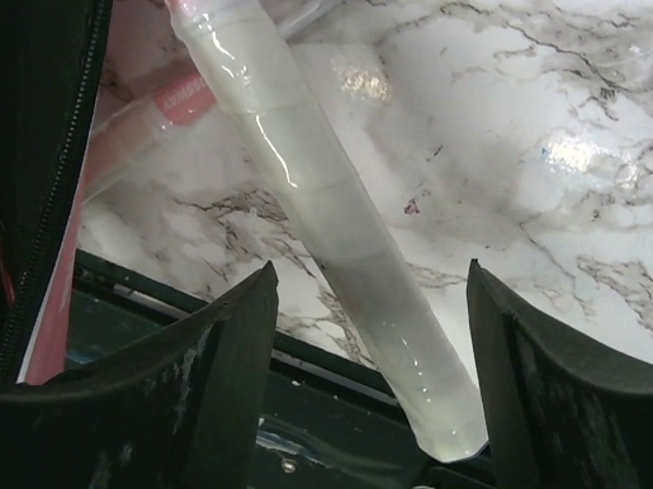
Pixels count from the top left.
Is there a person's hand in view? No, there is no person's hand in view.
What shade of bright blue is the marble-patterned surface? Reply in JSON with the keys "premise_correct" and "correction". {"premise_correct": false, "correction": "The marble-patterned surface is not bright blue; it is white with dark veins."}
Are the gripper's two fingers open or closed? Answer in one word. Open
